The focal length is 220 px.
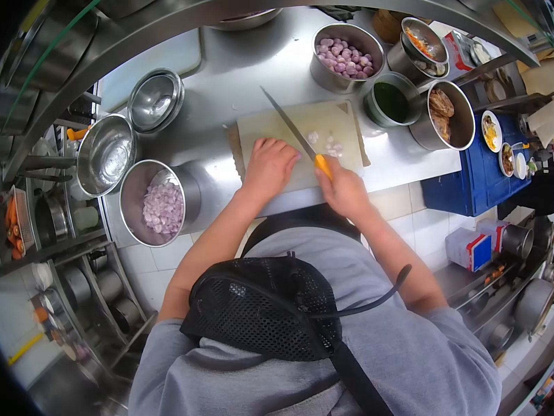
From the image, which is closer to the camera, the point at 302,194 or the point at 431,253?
the point at 302,194

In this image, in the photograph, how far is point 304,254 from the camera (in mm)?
324

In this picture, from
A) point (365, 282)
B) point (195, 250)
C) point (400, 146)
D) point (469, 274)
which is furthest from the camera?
point (469, 274)

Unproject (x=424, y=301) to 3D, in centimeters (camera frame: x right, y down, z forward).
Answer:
(27.6, 18.1, 30.8)

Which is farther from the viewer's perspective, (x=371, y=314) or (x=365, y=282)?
(x=365, y=282)

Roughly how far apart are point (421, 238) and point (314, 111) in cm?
147.5

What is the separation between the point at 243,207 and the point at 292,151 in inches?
6.14

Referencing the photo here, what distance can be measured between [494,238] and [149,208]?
238.6 centimetres

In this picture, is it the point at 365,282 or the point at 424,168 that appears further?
the point at 424,168

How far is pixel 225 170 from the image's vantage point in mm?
530

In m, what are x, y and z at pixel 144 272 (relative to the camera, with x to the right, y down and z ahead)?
(-1.061, 0.509, 1.410)

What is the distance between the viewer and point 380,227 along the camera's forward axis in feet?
1.234

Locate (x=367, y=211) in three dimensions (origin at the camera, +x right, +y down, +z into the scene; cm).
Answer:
(17.6, 0.7, 39.1)

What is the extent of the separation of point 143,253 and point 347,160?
1.577 metres

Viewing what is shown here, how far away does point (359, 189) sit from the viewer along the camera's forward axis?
1.327ft

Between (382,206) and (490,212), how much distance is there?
1.323 metres

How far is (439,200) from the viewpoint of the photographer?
1123 millimetres

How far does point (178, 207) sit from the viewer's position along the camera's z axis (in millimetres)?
515

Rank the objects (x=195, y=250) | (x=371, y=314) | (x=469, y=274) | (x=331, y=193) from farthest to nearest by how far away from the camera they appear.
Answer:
(x=469, y=274) → (x=331, y=193) → (x=195, y=250) → (x=371, y=314)

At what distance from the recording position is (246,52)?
0.486 metres

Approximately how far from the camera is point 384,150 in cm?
52.0

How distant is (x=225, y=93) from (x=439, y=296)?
0.694m

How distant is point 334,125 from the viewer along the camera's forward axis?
0.493m
